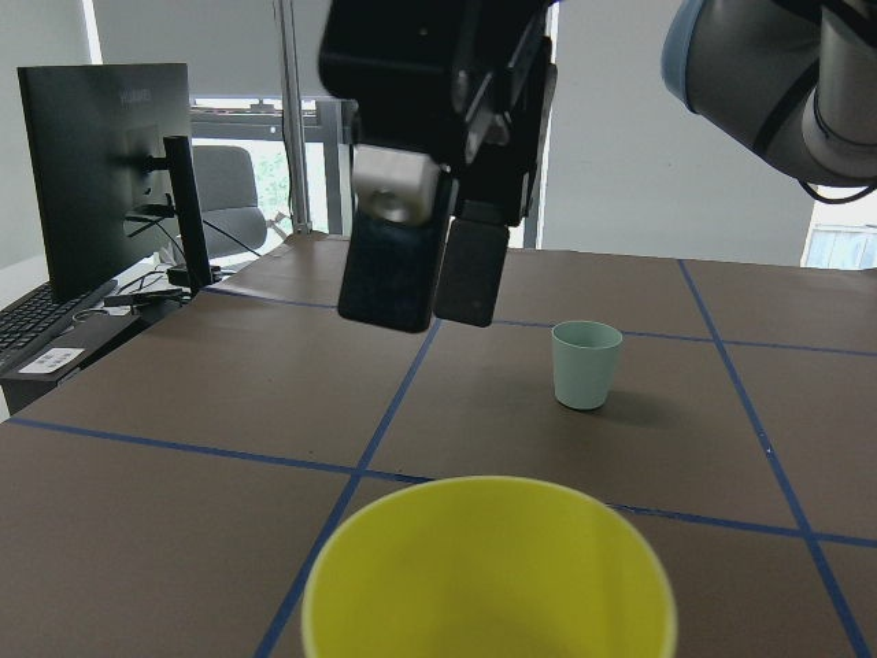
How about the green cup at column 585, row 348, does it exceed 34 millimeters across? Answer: yes
